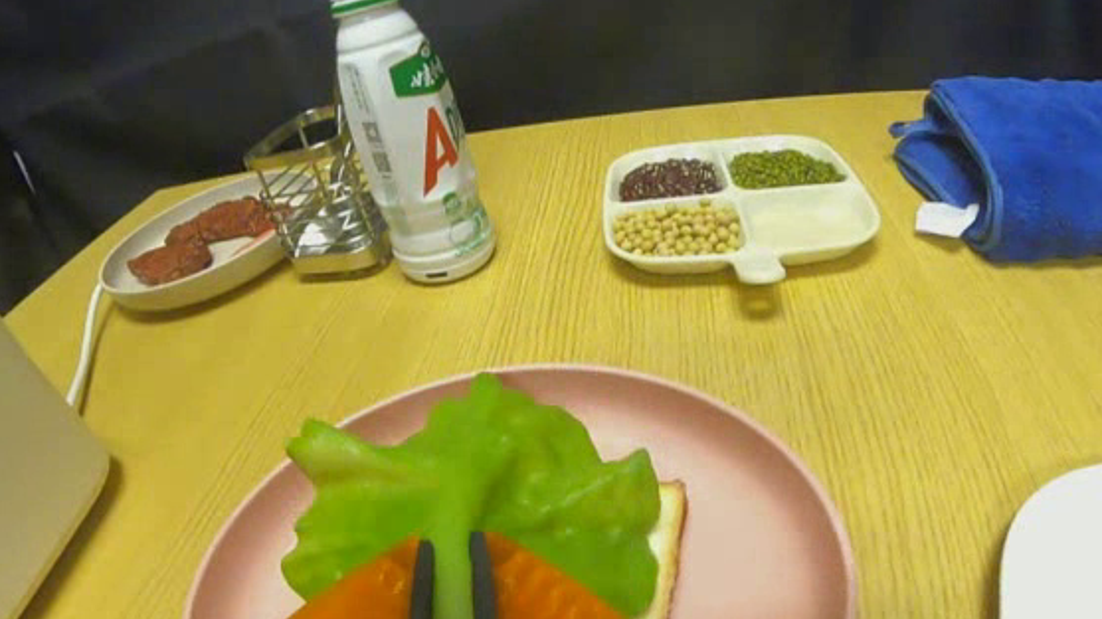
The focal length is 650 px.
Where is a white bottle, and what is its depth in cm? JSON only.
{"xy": [410, 135], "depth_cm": 34.7}
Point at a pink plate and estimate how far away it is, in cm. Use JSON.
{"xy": [800, 540], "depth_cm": 16.1}
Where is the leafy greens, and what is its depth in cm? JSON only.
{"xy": [479, 481], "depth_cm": 15.9}
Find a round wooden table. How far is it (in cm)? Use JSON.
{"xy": [954, 362], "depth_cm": 22.4}
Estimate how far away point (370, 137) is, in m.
0.353
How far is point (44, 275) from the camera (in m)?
1.008
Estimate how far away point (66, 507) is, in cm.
25.5
